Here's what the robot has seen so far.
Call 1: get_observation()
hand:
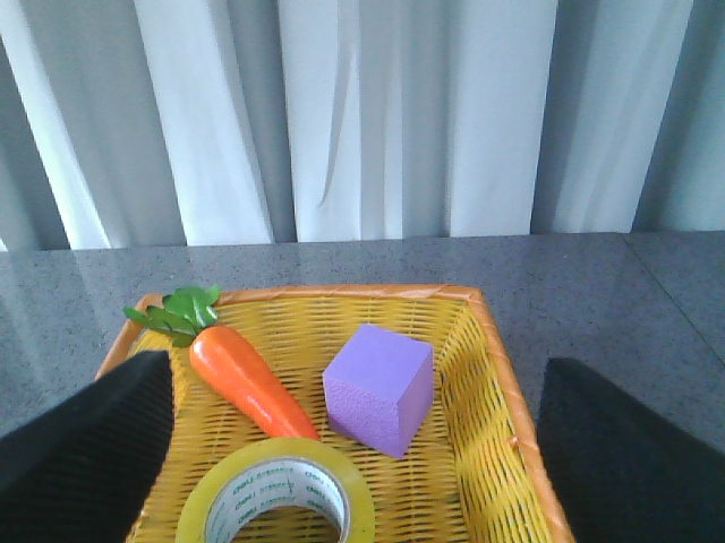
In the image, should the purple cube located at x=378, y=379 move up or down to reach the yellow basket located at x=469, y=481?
Down
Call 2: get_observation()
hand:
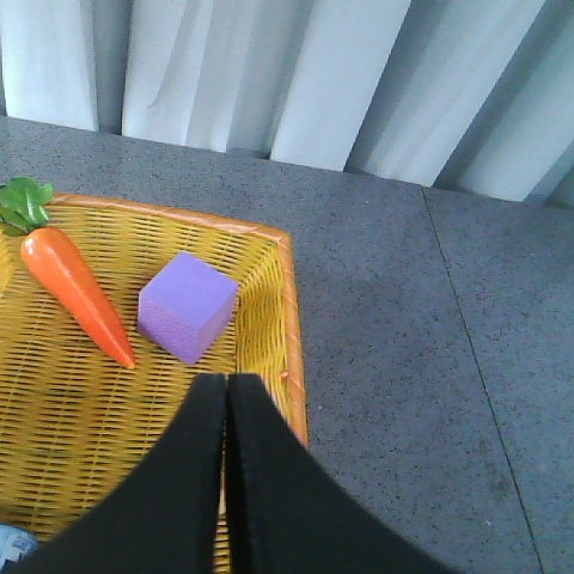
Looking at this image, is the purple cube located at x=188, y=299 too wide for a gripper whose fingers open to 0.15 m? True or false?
False
